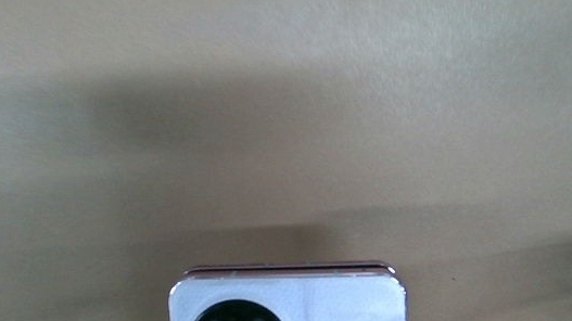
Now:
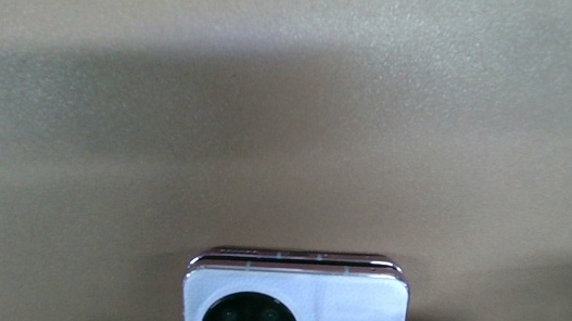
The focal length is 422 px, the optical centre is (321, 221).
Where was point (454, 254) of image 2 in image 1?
[493, 238]
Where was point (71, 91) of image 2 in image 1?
[224, 141]
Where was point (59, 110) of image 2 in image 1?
[216, 154]
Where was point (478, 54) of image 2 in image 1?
[505, 98]
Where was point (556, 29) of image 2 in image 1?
[558, 77]
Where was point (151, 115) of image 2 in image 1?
[279, 154]
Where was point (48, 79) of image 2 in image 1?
[209, 134]
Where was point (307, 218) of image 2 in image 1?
[388, 219]
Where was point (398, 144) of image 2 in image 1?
[451, 163]
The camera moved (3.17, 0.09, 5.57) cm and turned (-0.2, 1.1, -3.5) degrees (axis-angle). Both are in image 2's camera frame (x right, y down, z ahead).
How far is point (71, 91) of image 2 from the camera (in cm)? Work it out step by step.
Same point in image 1: (224, 141)
Lens distortion: small
Corrected for the turn = (224, 141) rotated by (0.2, -1.1, 3.5) degrees = (221, 133)
Disparity in x = 221 - 71 = 150 px
Pixels from centre = 221 - 321 = -100 px
Depth = (focal length × move right - pixels from centre × move ahead) / disparity = (422 × 3.17 - (-100) × 5.57) / 150 = (1337.74 - (-557)) / 150 = 1894.74 / 150 = 12.6 cm
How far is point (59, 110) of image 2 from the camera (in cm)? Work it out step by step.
Same point in image 1: (216, 154)
Lens distortion: small
Corrected for the turn = (216, 154) rotated by (0.2, -1.1, 3.5) degrees = (212, 146)
Disparity in x = 212 - 59 = 153 px
Pixels from centre = 212 - 321 = -109 px
Depth = (focal length × move right - pixels from centre × move ahead) / disparity = (422 × 3.17 - (-109) × 5.57) / 153 = (1337.74 - (-607.13)) / 153 = 1944.87 / 153 = 12.7 cm
